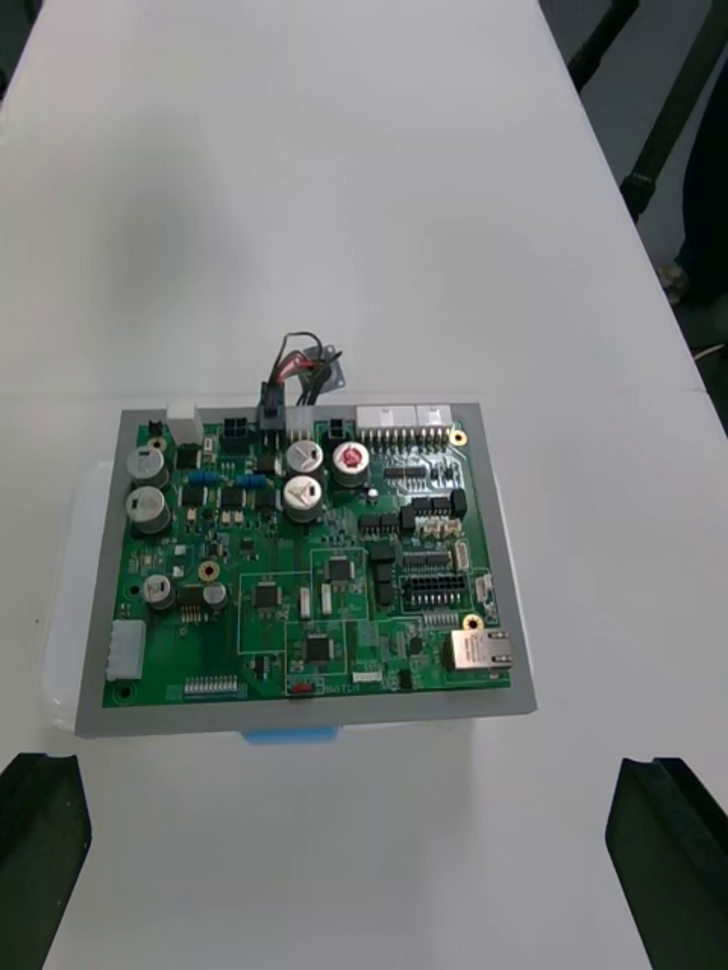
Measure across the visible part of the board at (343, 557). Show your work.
True span: about 17.1 cm
Edge pixels: (120, 565), (487, 553)
Apparent span = sqrt((487 - 120)^2 + (565 - 553)^2) = 367 px
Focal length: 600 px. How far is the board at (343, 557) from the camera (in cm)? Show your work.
Depth = focal length * true span / apparent span = 600 * 17.1 / 367 = 28.0 cm
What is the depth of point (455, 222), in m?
0.625
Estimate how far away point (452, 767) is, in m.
0.370
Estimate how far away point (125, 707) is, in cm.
24.6
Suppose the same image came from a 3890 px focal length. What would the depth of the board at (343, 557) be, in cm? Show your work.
Depth = focal length * true span / apparent span = 3890 * 17.1 / 367 = 181.3 cm
